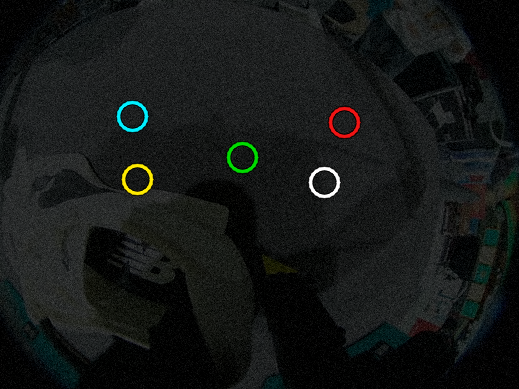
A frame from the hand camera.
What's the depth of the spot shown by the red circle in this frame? Roughly 18.0 centimeters.
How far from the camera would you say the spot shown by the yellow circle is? Roughly 12.4 centimeters.
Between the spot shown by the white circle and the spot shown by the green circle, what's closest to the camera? The spot shown by the green circle.
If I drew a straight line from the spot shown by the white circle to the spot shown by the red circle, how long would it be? Roughly 8.9 centimeters.
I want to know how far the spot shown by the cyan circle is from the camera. Roughly 11.8 centimeters.
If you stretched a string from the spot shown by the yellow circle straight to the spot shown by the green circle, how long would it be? Roughly 9.6 centimeters.
